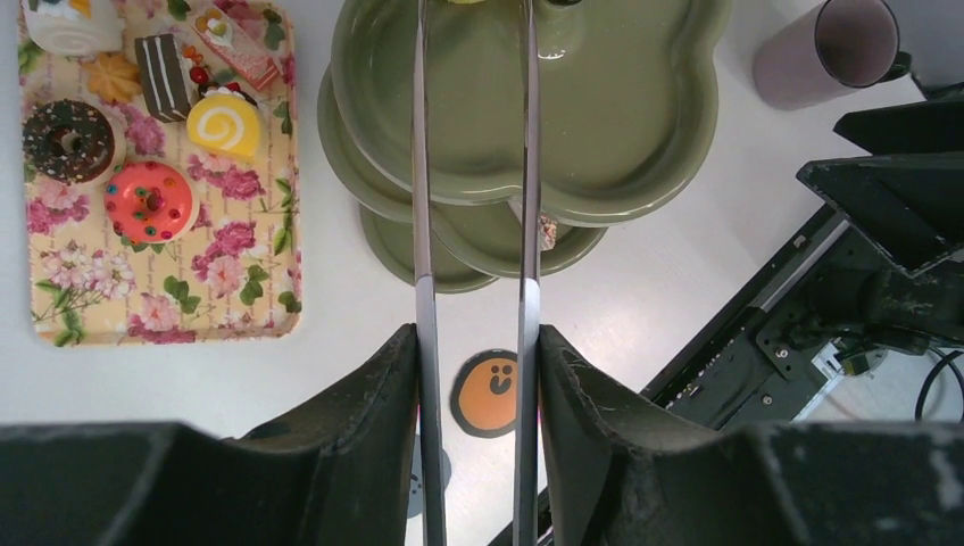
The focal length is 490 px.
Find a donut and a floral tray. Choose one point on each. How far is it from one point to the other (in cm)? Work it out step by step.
Donut: at (75, 142), depth ~ 40.0 cm
Floral tray: at (206, 287), depth ~ 43.2 cm
Offset across the image ~ 15.0 cm
Depth offset = 43.2 - 40.0 = 3.2 cm
Total distance = sqrt(offset across the image**2 + depth offset**2) = sqrt(15.0**2 + 3.2**2) = 15.3 cm
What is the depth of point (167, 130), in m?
0.422
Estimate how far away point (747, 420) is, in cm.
52.4
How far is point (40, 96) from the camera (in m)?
0.402
